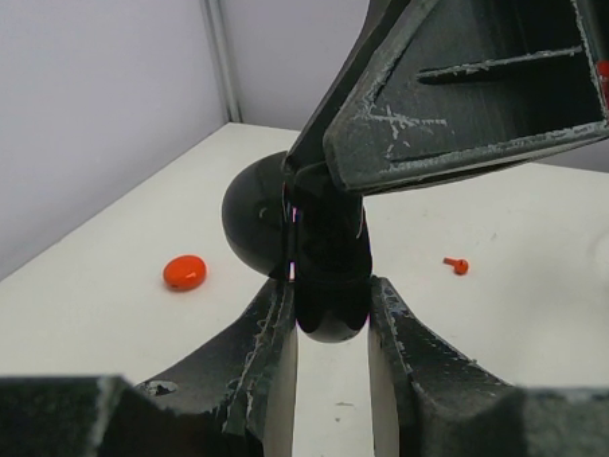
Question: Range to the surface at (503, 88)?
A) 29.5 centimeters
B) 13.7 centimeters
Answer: B)

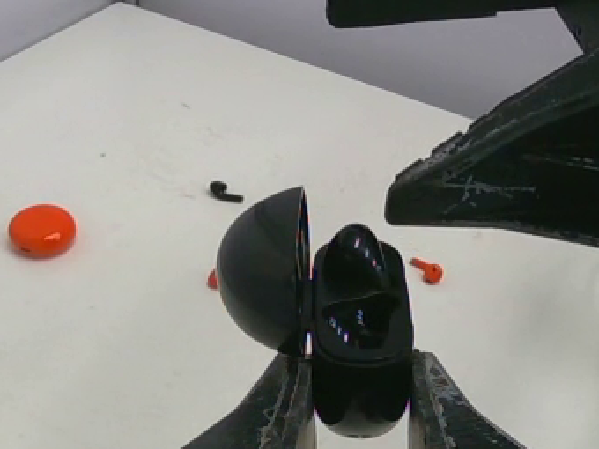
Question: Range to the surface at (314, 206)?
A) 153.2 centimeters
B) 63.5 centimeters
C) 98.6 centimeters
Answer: B)

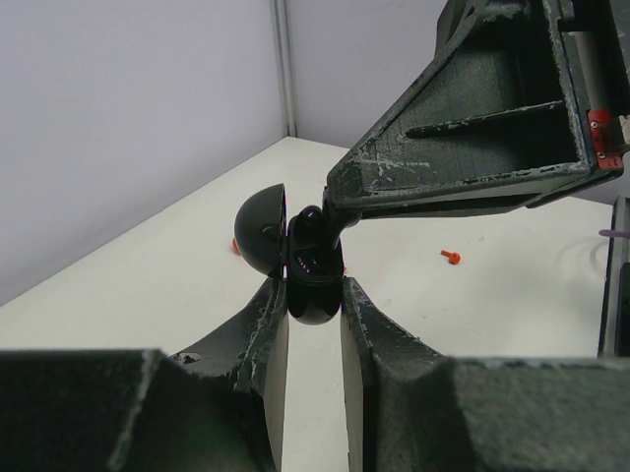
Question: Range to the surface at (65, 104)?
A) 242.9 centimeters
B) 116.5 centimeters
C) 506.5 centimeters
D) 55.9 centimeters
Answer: D)

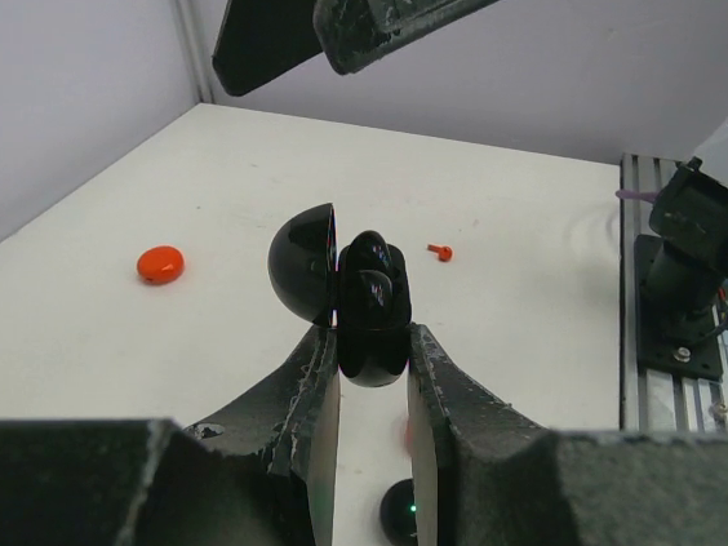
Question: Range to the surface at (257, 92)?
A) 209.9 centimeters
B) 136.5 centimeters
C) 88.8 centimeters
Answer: C)

